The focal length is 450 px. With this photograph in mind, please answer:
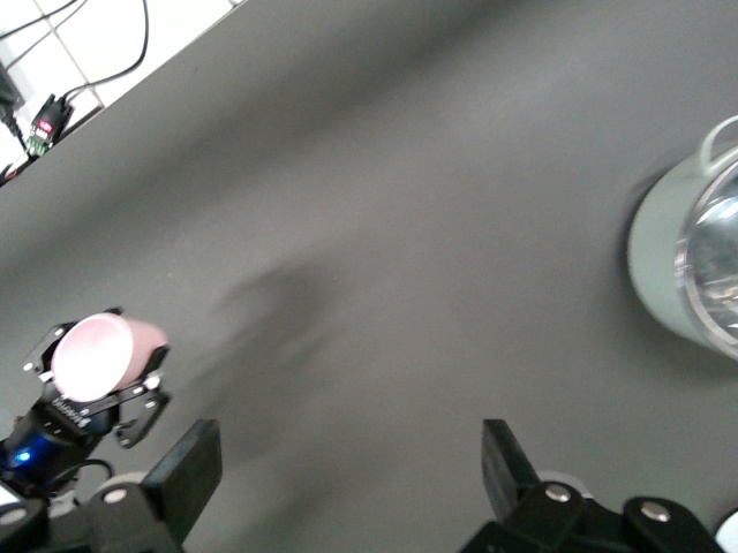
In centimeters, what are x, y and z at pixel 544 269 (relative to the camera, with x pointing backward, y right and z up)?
(-58.7, 22.7, 1.2)

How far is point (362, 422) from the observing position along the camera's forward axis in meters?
0.654

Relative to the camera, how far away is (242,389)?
67.0 centimetres

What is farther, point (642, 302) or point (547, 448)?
point (547, 448)

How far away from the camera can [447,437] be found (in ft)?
2.105

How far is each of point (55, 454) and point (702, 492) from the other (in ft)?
2.576

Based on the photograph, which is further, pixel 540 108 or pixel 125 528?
pixel 540 108

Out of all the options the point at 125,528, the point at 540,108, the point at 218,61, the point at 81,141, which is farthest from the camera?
the point at 81,141

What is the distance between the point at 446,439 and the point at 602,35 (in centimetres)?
56.5

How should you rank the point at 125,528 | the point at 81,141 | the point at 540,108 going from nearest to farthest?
the point at 125,528
the point at 540,108
the point at 81,141

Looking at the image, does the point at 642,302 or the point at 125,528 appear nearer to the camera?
the point at 125,528

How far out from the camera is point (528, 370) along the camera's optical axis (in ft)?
2.007

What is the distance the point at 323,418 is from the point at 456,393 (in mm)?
199

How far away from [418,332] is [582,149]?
12.52 inches

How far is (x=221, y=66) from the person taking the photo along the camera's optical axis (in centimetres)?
59.8

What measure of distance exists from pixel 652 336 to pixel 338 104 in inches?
20.29

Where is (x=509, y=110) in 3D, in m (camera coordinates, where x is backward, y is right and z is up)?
(-0.561, 0.173, 0.213)

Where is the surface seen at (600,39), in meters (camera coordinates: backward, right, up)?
(-0.535, 0.276, 0.289)

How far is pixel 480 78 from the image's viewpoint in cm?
55.9

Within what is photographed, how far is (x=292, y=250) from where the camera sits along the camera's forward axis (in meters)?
0.625

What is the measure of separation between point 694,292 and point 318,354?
0.459 m

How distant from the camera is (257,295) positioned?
642 mm

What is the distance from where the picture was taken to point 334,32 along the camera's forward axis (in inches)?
22.55
